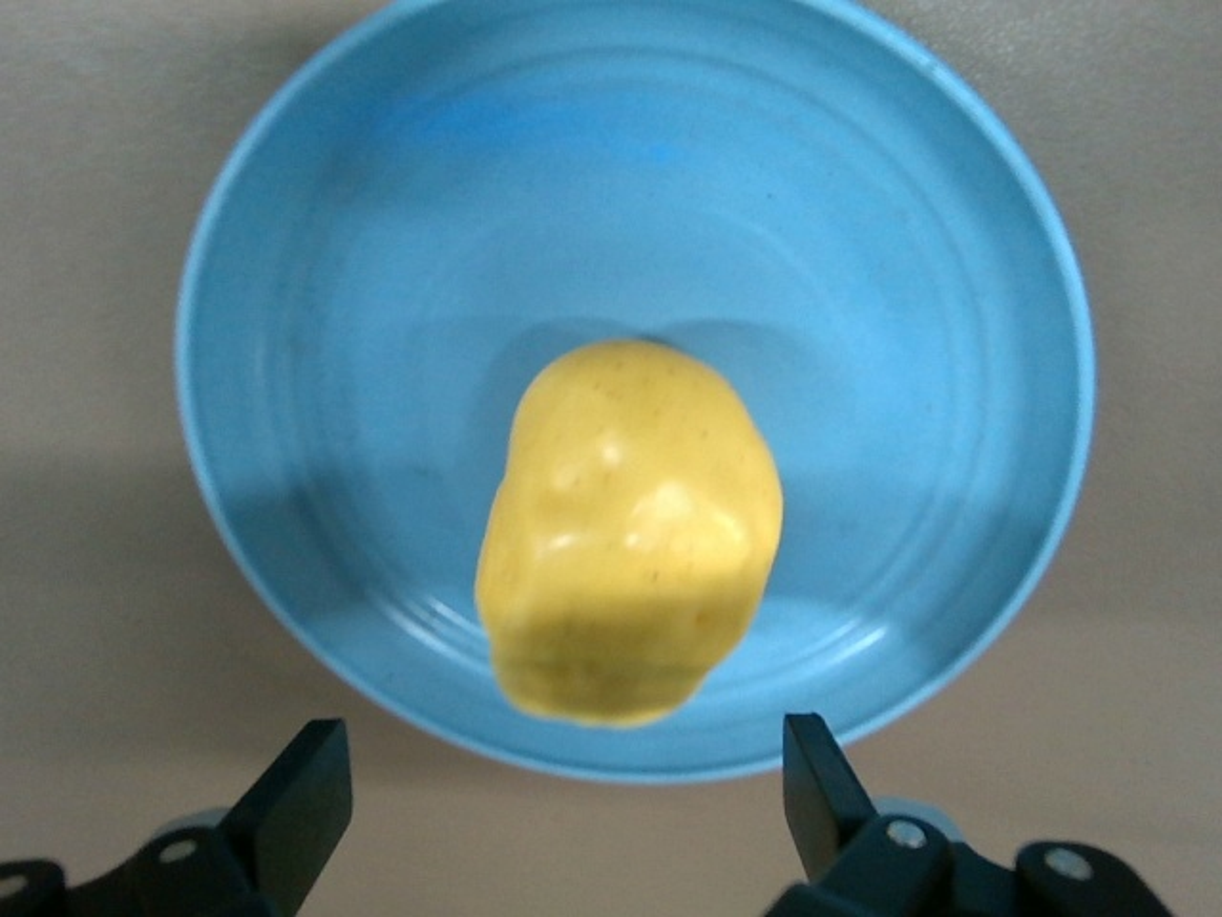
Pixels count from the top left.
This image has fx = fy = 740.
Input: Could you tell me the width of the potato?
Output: 6.2 centimeters
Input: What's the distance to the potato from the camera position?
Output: 14.6 centimeters
